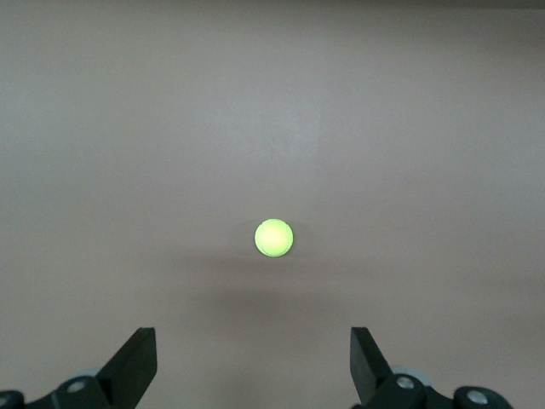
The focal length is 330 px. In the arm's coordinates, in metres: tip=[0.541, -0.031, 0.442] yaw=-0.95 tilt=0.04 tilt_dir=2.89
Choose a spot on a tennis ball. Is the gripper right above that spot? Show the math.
Tennis ball: at (273, 233)
Spot straight below the gripper: (277, 214)
Offset right in the picture ≈ -0.004 m
Offset up in the picture ≈ -0.025 m
Picture right, in the arm's axes = (cos(yaw), sin(yaw)) = (cos(-0.95), sin(-0.95)) = (0.582, -0.813)
Picture up, in the arm's axes = (-sin(yaw), cos(yaw)) = (0.813, 0.582)
Move = offset right × picture right + offset up × picture up = -0.004 × (0.582, -0.813) + (-0.025) × (0.813, 0.582) = (-0.023, -0.011) m
New position = tip + move = (0.541, -0.031) + (-0.023, -0.011) = (0.518, -0.042) m
Distance to move = √((-0.023)² + (-0.011)²) = 0.025 m
Lined up (within 0.02 m)? 0.025 ≥ 0.02, so no
